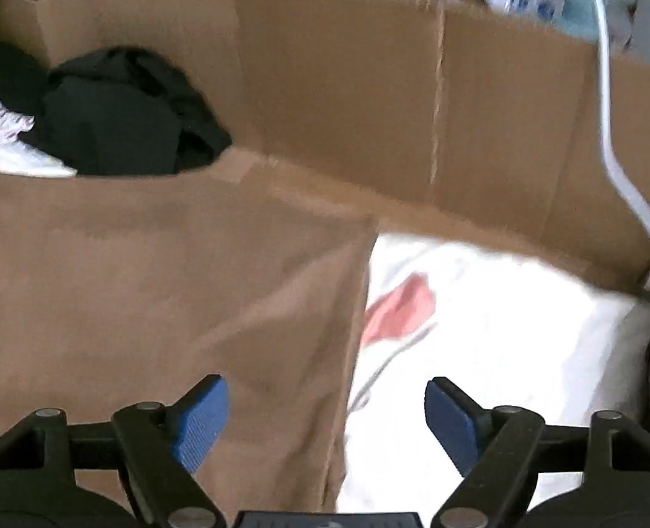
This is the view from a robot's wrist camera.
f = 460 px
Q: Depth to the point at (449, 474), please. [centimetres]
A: Around 28.6 centimetres.
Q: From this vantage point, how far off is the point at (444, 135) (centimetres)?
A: Roughly 40.2 centimetres.
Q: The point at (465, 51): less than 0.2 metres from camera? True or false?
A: false
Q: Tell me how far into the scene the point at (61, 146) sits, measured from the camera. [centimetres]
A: Roughly 52.6 centimetres.
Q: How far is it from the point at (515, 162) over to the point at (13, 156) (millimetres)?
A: roughly 622 millimetres
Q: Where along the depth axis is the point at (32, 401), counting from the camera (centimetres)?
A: I'd say 34.0 centimetres.
